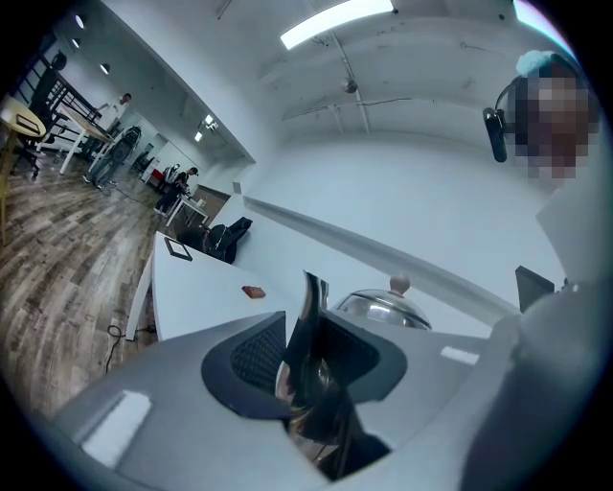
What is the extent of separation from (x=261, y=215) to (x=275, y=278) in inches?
42.24

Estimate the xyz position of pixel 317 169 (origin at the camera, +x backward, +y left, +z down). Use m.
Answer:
(-1.799, -0.156, -0.986)

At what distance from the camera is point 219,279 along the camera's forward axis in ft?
1.972

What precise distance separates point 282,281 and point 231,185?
9.145ft

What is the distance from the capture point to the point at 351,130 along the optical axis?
1.819 meters

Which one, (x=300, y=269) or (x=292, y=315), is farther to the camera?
(x=300, y=269)

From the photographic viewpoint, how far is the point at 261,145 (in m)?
2.351

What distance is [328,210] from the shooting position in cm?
143.0

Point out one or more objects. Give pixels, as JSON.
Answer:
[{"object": "steel spout", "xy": [311, 321]}]

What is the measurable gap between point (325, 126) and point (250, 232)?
2119 millimetres

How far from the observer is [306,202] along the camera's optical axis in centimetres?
160.6

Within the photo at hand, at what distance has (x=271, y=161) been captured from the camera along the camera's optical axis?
252.3 centimetres

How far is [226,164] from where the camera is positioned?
13.584 feet

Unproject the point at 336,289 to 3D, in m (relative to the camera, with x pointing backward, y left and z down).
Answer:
(-1.215, -0.270, 0.401)

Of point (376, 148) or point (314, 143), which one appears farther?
point (314, 143)

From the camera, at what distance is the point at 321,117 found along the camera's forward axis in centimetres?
188.1

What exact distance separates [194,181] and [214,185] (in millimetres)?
2163

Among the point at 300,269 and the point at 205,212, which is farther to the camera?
the point at 205,212
